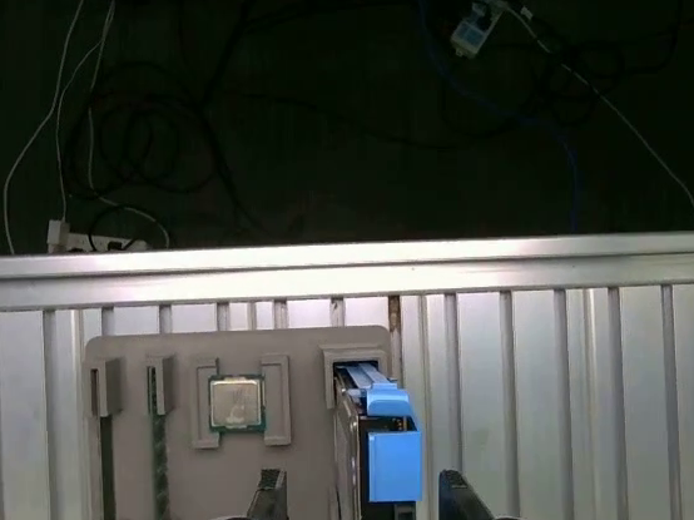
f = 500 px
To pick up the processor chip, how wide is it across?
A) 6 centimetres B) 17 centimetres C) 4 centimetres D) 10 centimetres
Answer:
C)
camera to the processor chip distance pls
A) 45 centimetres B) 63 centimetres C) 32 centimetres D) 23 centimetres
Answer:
C)
